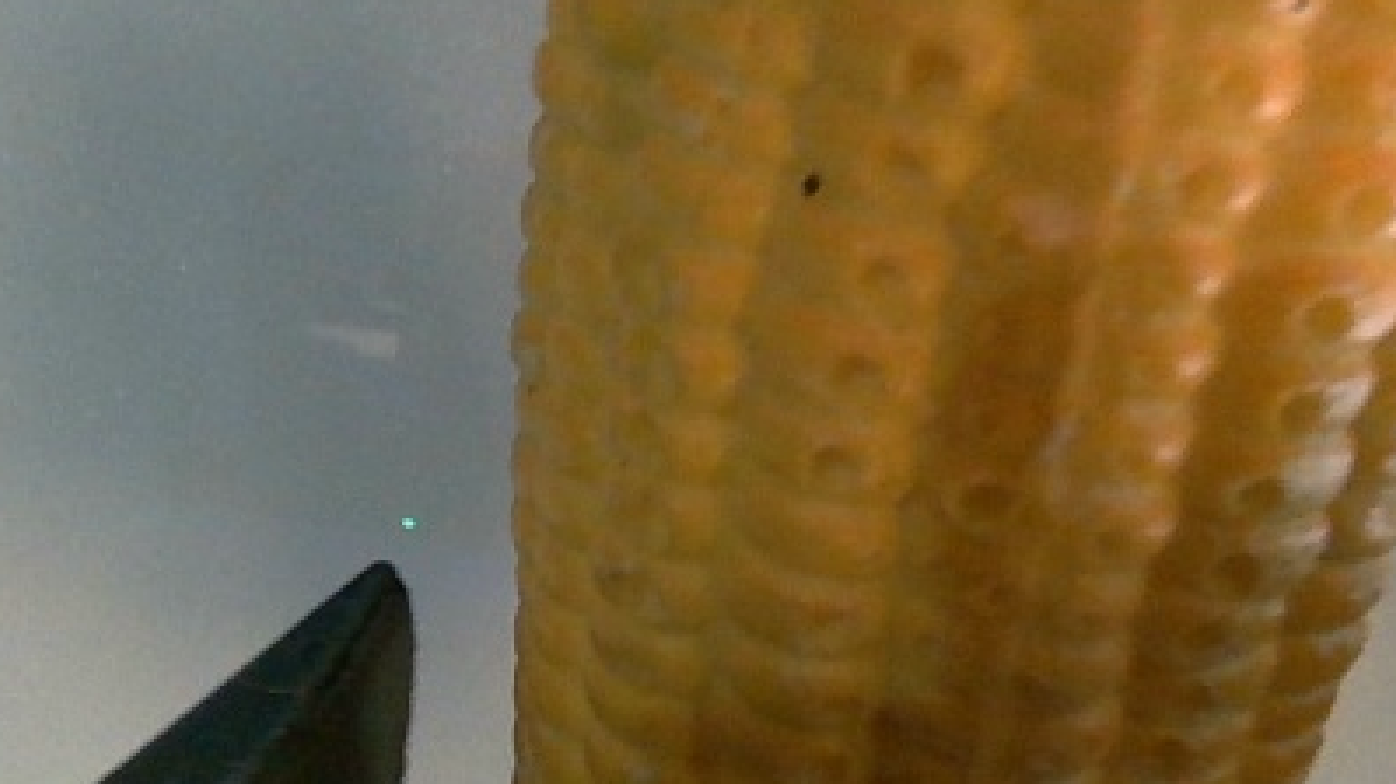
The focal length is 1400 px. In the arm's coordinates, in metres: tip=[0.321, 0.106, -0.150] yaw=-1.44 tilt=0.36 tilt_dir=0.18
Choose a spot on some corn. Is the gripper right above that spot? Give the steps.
Corn: pixel (935, 334)
Where the gripper would land: (939, 623)
Gap right in the image ≈ -0.003 m
Gap up in the image ≈ 0.029 m
Image right, in the arm's axes = (cos(yaw), sin(yaw)) = (cos(-1.44), sin(-1.44)) = (0.130, -0.991)
Image up, in the arm's axes = (-sin(yaw), cos(yaw)) = (0.991, 0.130)
Move = gap right · image right + gap up · image up = -0.003 · (0.130, -0.991) + 0.029 · (0.991, 0.130) = (0.028, 0.007) m
New position = tip + move = (0.321, 0.106) + (0.028, 0.007) = (0.349, 0.113) m
Length of the move = √(0.028² + 0.007²) = 0.029 m
Lined up (within 0.02 m)? 0.029 ≥ 0.02, so no
